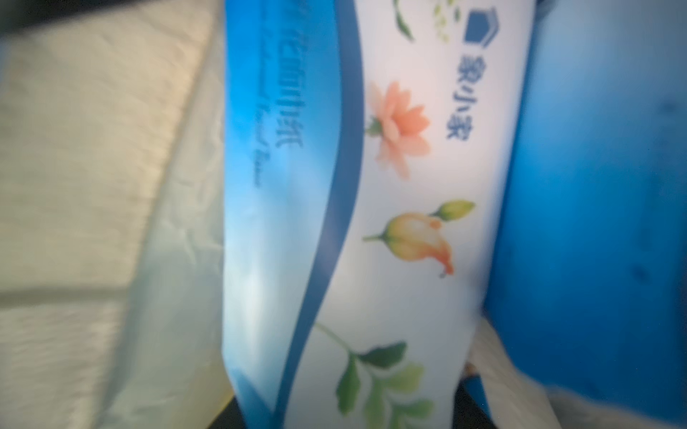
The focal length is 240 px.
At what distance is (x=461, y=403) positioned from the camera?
0.225 ft

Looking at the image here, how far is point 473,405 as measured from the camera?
0.067m
